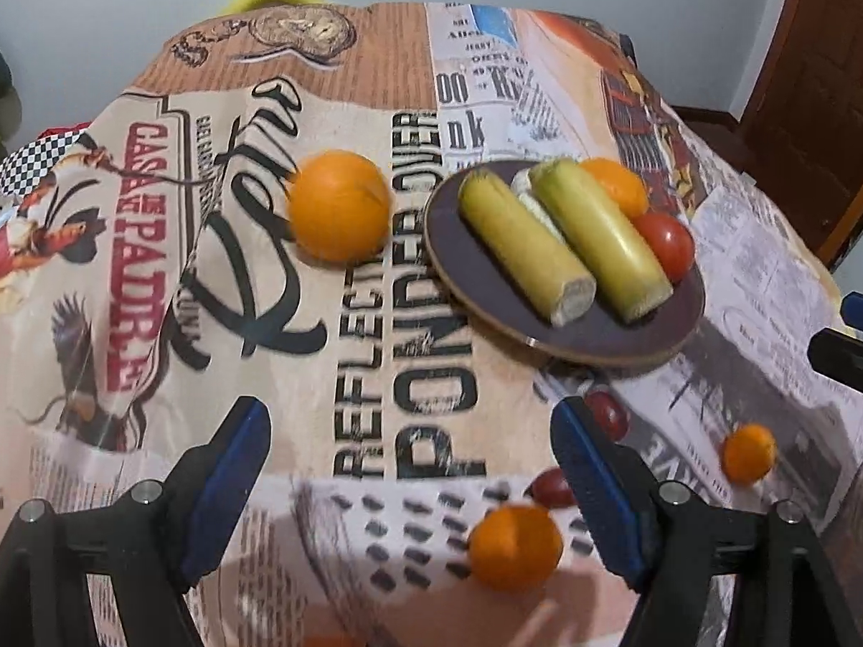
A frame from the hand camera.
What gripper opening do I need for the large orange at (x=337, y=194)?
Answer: About 0.06 m across.
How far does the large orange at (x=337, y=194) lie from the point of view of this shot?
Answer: Approximately 0.24 m.
